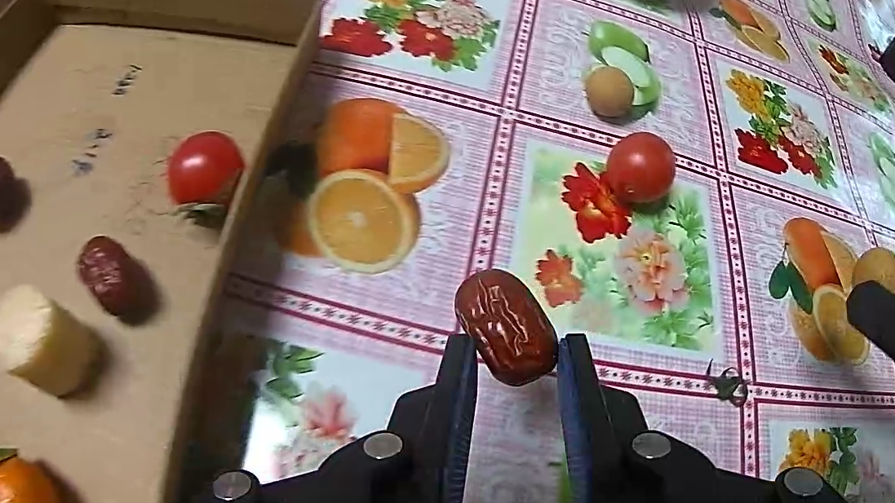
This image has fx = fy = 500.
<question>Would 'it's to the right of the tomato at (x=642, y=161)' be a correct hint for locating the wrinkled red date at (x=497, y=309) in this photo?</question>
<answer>no</answer>
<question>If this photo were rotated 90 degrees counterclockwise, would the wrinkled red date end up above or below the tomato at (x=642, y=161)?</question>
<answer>below</answer>
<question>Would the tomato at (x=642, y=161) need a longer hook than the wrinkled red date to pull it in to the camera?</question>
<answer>yes</answer>
